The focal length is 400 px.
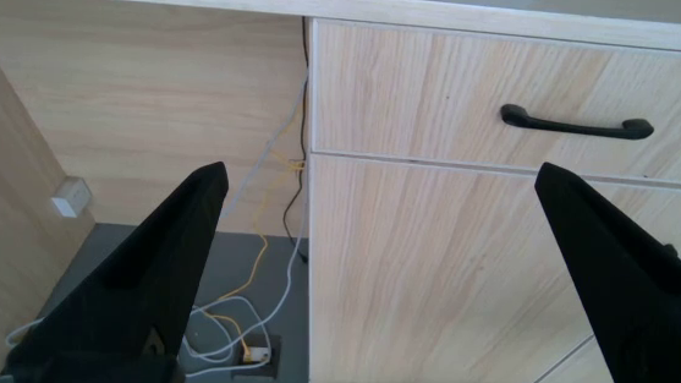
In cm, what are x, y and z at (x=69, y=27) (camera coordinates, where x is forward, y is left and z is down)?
(88.3, 55.3, -33.6)

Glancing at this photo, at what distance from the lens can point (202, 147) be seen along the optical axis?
1.083 m

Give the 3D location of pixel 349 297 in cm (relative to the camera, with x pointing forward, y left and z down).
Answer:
(57.0, -1.4, 14.8)

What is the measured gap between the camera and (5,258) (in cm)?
102.5

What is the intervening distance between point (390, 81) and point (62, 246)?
1239 millimetres

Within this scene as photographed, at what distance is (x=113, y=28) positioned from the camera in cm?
87.4

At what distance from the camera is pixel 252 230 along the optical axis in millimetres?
1315

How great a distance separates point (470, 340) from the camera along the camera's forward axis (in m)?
0.645

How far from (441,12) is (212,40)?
708 mm

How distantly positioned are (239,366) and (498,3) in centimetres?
105.3

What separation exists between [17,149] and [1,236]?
0.206 metres

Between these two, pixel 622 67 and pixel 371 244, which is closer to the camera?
pixel 622 67

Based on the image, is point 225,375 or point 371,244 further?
point 225,375

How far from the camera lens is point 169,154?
3.655 feet

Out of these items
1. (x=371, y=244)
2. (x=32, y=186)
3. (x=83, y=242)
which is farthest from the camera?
(x=83, y=242)

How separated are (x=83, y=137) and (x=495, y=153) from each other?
1.091 m

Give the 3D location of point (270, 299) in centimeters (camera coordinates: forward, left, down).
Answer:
(118.5, 19.1, 30.8)

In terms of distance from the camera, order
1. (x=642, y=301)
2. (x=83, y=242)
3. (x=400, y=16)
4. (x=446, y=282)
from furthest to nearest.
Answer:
(x=83, y=242) → (x=446, y=282) → (x=400, y=16) → (x=642, y=301)

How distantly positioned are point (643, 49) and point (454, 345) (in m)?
0.516

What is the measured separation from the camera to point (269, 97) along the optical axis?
3.124 feet

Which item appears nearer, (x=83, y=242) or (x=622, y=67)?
(x=622, y=67)

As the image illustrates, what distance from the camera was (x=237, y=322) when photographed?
1.145 meters

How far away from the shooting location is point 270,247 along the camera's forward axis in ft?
4.204
